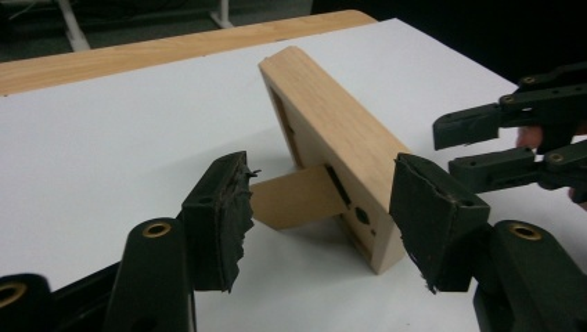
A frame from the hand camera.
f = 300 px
### Give the depth of the spot at (378,291) relative to the camera.
Roughly 8 inches.

### Distance from camera to the spot at (15,191): does it exceed 7 inches?
Yes.

### What's the distance from my viewpoint to the spot at (186,292)?
Roughly 2 inches.

### the camera and the spot at (290,240) more than 20 inches apart?
No.

